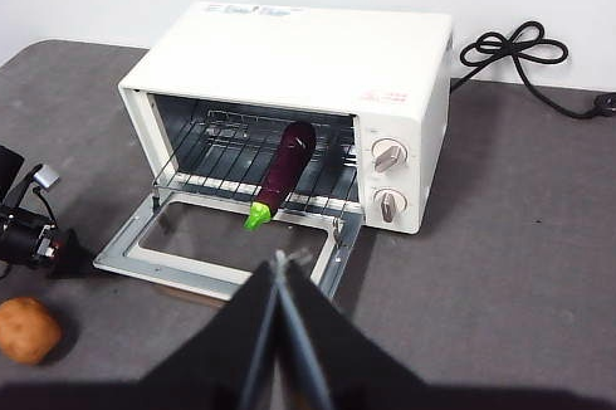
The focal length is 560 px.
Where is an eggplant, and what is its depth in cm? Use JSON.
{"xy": [283, 172], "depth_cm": 65.7}
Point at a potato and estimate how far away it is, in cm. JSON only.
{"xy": [25, 331], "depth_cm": 61.5}
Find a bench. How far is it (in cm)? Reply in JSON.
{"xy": [572, 243], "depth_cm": 66.9}
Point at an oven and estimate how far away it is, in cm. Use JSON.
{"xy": [308, 53], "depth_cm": 66.5}
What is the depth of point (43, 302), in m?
0.704
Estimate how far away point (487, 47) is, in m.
0.848
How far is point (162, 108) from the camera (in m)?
0.719
